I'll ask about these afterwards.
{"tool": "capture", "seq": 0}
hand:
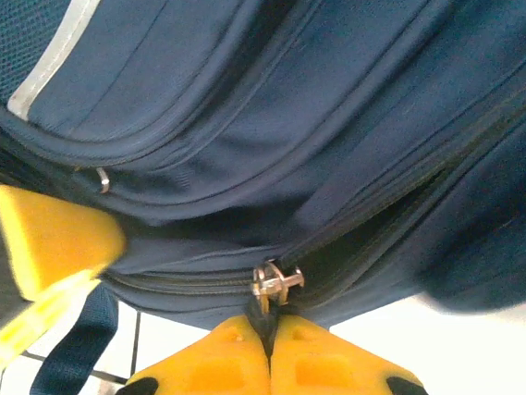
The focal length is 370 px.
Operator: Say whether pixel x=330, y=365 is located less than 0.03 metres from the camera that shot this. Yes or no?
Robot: No
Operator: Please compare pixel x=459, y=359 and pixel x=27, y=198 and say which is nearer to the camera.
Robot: pixel x=27, y=198
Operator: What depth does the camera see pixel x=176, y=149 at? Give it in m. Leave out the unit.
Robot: 0.11
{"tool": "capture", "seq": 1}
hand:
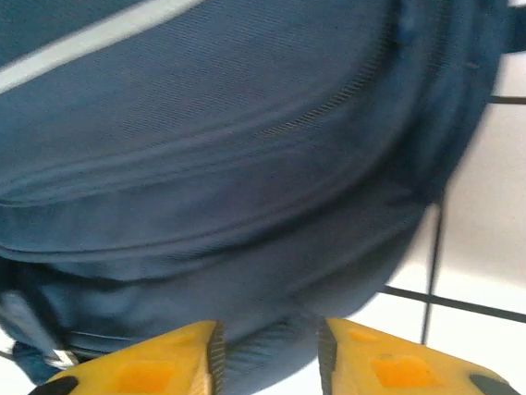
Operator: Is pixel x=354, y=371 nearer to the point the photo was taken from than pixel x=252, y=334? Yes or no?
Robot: Yes
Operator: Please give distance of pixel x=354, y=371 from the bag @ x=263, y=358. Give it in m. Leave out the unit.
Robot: 0.10
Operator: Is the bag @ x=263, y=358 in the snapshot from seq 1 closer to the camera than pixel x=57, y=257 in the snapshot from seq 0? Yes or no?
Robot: No
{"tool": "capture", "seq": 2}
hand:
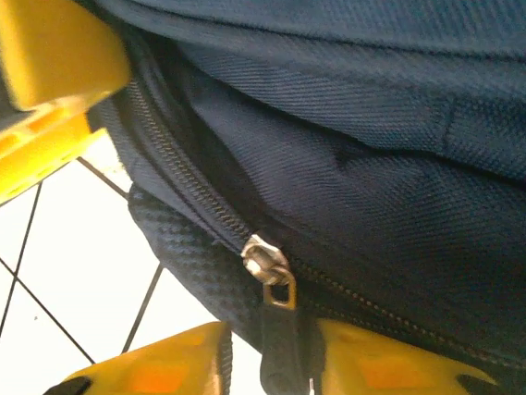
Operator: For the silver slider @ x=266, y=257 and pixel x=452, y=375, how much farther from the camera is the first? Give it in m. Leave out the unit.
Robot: 0.03
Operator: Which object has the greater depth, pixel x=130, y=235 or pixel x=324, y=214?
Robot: pixel x=130, y=235
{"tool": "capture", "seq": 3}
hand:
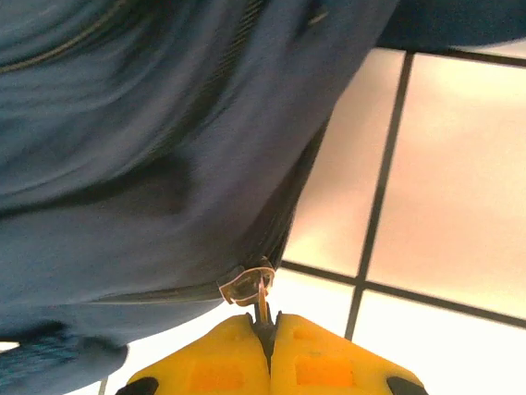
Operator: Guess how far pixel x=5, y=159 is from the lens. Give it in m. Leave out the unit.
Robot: 0.09
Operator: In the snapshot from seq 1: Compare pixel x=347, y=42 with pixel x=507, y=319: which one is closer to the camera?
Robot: pixel x=347, y=42
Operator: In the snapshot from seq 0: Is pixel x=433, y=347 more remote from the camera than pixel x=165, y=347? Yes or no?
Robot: No
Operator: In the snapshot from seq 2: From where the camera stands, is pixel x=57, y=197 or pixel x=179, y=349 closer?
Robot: pixel x=179, y=349
